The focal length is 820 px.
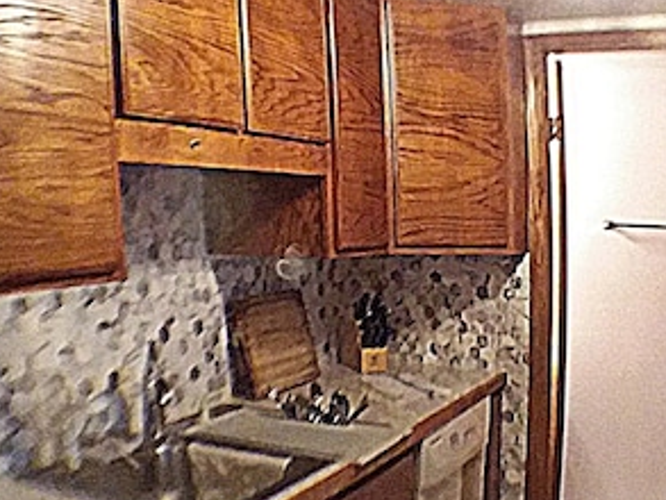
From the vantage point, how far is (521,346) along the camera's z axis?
9.40 feet

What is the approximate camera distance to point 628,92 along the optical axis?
3.56 m

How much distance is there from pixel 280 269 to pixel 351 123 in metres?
0.64

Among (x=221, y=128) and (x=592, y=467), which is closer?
(x=221, y=128)

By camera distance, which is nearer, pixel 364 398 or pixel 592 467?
pixel 364 398

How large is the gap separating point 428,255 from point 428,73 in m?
0.61

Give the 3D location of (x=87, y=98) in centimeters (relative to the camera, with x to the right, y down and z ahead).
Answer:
(-42, -26, 144)

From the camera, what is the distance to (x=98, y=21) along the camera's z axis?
1.46 m

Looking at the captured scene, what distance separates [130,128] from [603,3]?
5.46 ft

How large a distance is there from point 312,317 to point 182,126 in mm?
1290

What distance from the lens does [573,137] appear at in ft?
12.1

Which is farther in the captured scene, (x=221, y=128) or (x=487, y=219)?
(x=487, y=219)

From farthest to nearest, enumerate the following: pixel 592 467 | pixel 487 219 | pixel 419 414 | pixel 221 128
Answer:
pixel 592 467
pixel 487 219
pixel 419 414
pixel 221 128

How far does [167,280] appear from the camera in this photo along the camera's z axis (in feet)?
7.27

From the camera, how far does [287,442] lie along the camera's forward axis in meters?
2.00

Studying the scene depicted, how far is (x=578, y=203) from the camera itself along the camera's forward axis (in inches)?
146

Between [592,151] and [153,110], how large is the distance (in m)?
2.56

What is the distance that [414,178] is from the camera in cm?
250

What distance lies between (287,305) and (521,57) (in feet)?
3.79

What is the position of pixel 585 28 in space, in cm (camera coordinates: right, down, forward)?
(83, -72, 278)

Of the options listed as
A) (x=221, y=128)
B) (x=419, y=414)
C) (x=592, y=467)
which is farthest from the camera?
(x=592, y=467)

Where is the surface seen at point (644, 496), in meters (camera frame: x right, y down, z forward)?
(1.42, 1.12, 3.64)

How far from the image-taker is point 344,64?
2.22 metres
